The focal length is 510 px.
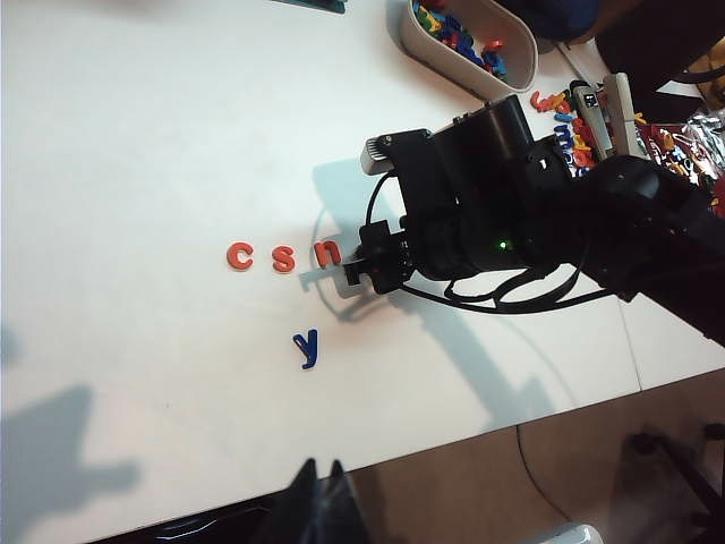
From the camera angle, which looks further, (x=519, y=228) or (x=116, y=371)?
(x=116, y=371)

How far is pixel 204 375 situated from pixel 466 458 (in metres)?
1.144

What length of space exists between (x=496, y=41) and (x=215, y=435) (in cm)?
57.6

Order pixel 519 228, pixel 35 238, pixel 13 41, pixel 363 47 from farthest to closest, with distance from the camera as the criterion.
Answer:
pixel 363 47, pixel 13 41, pixel 35 238, pixel 519 228

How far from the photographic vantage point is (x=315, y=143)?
1.726 ft

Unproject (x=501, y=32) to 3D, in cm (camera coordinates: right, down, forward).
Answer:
(16.5, -30.9, 66.3)

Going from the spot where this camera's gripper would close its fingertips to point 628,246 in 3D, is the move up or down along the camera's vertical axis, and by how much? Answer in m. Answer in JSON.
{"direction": "up", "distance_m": 0.052}

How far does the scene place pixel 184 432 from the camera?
40.4 centimetres

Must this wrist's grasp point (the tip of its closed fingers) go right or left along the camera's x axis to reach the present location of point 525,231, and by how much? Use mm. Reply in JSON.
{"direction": "right", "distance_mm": 103}

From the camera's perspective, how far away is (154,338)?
1.346 ft

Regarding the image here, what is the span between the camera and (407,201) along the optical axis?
0.419 metres

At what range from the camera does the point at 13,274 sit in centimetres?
37.6

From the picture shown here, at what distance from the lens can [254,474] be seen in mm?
421

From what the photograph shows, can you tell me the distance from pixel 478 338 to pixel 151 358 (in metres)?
0.330

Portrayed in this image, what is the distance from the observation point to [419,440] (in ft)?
1.636

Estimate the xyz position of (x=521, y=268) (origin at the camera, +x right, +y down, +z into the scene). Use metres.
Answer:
(0.102, -0.004, 0.351)

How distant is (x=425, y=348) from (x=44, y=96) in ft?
1.322

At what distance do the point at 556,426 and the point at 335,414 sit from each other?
4.326ft

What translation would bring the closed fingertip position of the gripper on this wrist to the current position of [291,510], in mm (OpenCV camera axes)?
(-4, 0, -12)

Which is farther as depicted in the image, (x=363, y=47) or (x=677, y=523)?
(x=677, y=523)

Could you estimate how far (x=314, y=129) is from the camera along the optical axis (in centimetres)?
52.9

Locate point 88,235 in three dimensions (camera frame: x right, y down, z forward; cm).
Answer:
(-22.2, -3.0, 40.6)

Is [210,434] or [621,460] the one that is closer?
[210,434]

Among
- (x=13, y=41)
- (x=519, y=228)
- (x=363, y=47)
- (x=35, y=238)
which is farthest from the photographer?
(x=363, y=47)

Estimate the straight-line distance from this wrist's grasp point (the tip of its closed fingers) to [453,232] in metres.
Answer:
0.302

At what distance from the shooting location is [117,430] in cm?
38.3

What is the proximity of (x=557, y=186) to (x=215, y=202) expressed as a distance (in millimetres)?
290
